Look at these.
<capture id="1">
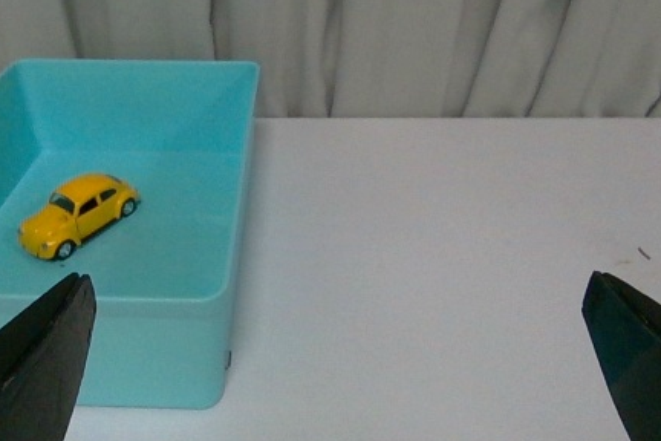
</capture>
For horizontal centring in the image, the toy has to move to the right.
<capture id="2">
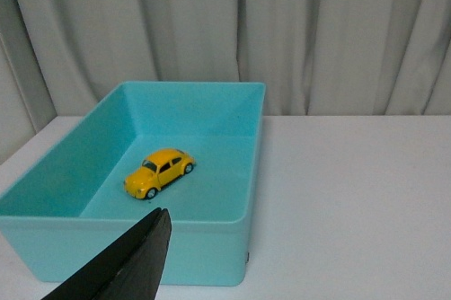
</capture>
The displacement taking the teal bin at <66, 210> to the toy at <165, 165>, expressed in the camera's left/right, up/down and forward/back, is 10 cm to the right, 5 cm up and 5 cm forward.
